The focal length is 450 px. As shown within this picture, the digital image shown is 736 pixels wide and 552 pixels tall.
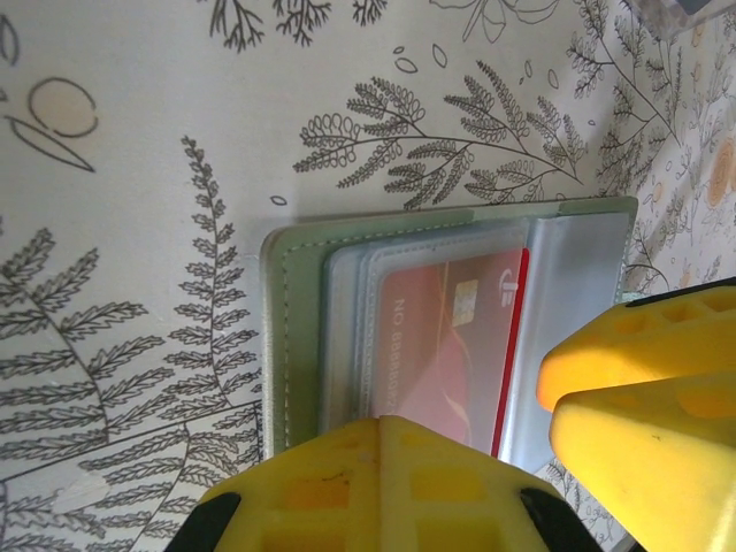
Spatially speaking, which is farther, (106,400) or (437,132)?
(437,132)

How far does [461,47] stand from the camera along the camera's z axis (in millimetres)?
100

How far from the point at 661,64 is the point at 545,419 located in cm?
14.2

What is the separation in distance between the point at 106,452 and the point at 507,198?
110 millimetres

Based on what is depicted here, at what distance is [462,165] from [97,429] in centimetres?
9.3

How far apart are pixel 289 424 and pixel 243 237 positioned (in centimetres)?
3.8

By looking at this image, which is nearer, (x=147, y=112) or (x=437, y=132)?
(x=147, y=112)

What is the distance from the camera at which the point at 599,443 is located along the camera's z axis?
3.64 inches

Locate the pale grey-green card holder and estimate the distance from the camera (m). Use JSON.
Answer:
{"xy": [297, 345], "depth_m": 0.085}

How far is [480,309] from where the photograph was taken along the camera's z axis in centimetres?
11.7

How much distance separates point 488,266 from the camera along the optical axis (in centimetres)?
11.5

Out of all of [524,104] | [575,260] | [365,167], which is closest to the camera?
[365,167]

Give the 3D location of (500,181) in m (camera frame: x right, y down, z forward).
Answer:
(0.035, -0.026, 0.122)

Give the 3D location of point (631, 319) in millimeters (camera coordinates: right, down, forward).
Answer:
(73, 12, 125)

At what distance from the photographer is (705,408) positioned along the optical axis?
8.5 centimetres

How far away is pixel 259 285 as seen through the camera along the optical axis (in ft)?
0.27

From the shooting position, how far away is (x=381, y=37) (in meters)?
0.09

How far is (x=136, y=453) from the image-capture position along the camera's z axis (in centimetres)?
7.5
